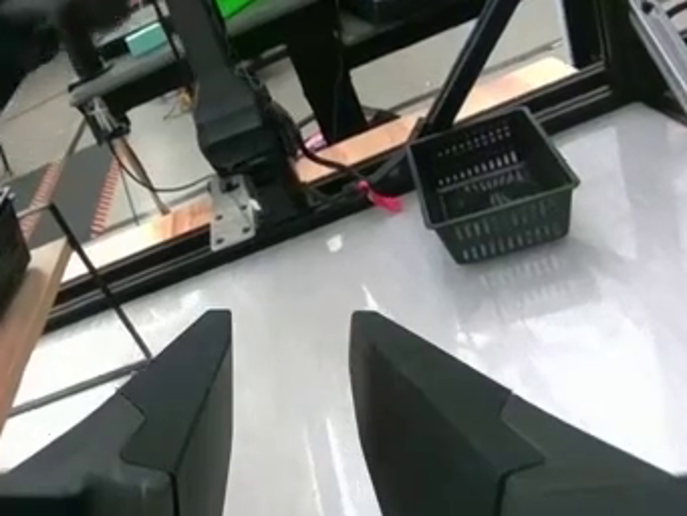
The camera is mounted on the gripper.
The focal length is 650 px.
Q1. I want to know how far the spot at pixel (414, 295) is from the camera. Give it in centimetres. Round it. Answer in a sentence.
A1. I'd estimate 55 cm.

Q2. I want to know how far the spot at pixel (357, 121) is from the camera. Give it in centimetres. Round it. Answer in a sentence.
A2. I'd estimate 108 cm.

Q3. I want to know how far the spot at pixel (661, 73) is from the camera. Give it in centimetres. Round it. Answer in a sentence.
A3. I'd estimate 64 cm.

Q4. I want to know how far the spot at pixel (144, 285) is from the camera. Give it in centimetres. Round it. Answer in a sentence.
A4. I'd estimate 68 cm.

